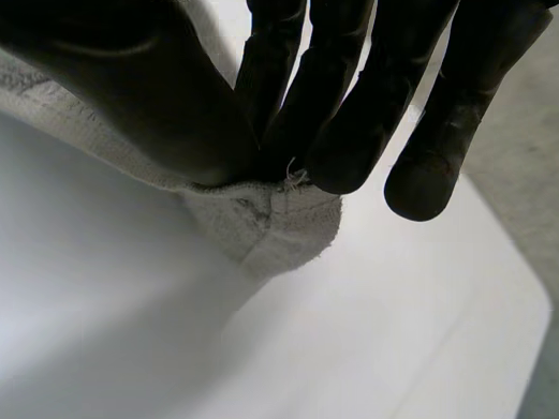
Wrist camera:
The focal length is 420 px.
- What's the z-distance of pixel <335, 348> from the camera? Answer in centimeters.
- 37cm.
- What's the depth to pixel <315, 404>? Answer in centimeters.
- 33cm, roughly.
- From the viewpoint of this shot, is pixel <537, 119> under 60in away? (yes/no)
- yes
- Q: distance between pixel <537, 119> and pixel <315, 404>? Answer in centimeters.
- approx 55cm
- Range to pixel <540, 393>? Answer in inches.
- Somewhere near 30in.
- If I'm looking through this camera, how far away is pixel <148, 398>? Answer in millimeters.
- It's 264mm away.
